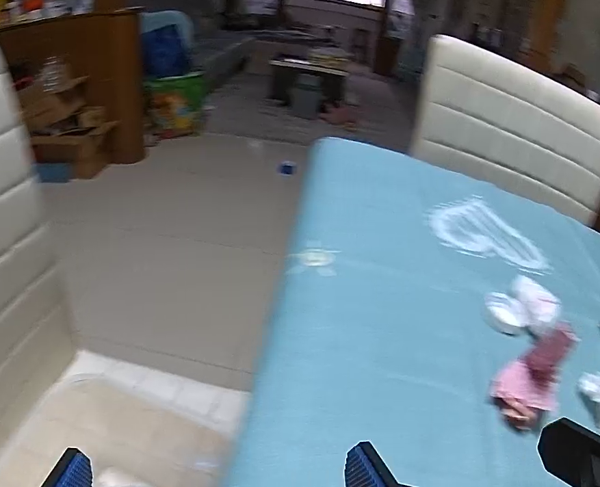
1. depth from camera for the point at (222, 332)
about 1261 millimetres
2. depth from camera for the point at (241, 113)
about 3034 millimetres
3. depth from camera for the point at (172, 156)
about 2261 millimetres
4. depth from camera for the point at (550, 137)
about 647 millimetres
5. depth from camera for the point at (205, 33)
about 4276 millimetres
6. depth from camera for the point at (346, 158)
about 556 millimetres
